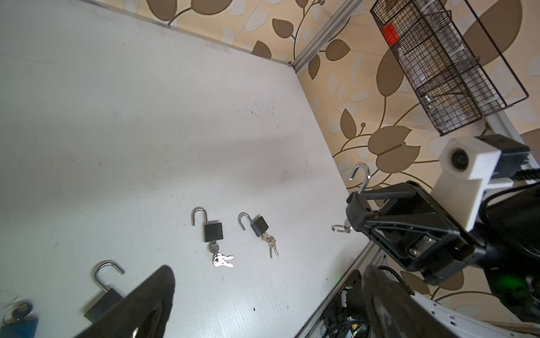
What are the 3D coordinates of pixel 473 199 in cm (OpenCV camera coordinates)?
(19.7, 2.8, 18.1)

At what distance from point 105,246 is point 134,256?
38mm

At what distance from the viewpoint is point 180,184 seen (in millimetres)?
345

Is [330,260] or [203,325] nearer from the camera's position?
[203,325]

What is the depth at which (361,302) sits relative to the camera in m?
0.43

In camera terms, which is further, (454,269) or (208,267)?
(208,267)

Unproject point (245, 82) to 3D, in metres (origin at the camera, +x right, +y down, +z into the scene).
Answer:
(-0.072, -0.241, 0.564)

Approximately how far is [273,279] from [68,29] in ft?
1.86

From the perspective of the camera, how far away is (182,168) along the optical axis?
35.8 cm

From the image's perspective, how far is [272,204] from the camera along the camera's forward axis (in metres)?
0.46

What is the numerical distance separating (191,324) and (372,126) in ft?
2.37

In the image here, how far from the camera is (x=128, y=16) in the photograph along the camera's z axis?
1.368ft

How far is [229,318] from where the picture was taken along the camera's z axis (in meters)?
0.32

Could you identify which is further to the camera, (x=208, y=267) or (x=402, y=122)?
(x=402, y=122)

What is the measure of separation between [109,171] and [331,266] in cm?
52.5

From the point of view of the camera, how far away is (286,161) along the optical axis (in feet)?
1.80

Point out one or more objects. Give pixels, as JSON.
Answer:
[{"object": "silver key ring", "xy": [339, 228]}]

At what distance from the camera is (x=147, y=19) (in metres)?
0.44
